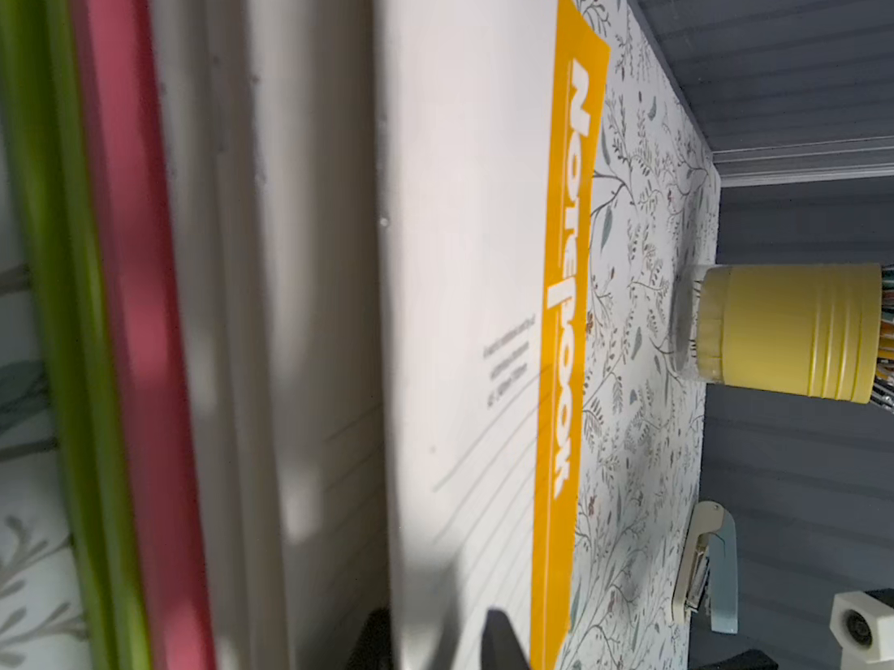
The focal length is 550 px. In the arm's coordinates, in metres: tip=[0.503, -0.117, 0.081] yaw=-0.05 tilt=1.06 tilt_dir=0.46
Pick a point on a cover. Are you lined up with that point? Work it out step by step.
Cover: pixel (460, 268)
Where the gripper would land, going straight down: (438, 639)
Error right in the picture: about 0.004 m
Error up in the picture: about 0.060 m
Picture right, in the arm's axes = (cos(yaw), sin(yaw)) = (cos(-0.05), sin(-0.05)) = (0.999, -0.050)
Picture up, in the arm's axes = (-sin(yaw), cos(yaw)) = (0.050, 0.999)
Move = error right * picture right + error up * picture up = 0.004 * (0.999, -0.050) + 0.060 * (0.050, 0.999) = (0.007, 0.060) m
Goal = tip + move = (0.503, -0.117) + (0.007, 0.060) = (0.510, -0.057) m
Length of the move = sqrt(0.007^2 + 0.060^2) = 0.060 m
Lined up (within 0.02 m)? 0.060 >= 0.02, so no
